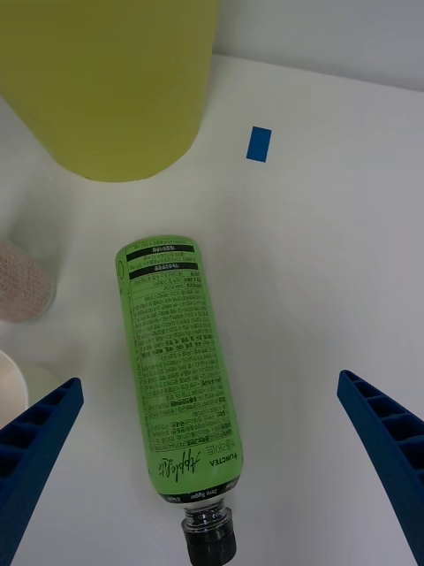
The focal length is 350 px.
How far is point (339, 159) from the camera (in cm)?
33.4
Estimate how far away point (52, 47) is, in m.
0.172
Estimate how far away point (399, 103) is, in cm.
35.6
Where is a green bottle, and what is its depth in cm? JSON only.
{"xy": [177, 362], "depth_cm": 21.1}
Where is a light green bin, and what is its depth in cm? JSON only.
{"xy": [106, 83], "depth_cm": 20.1}
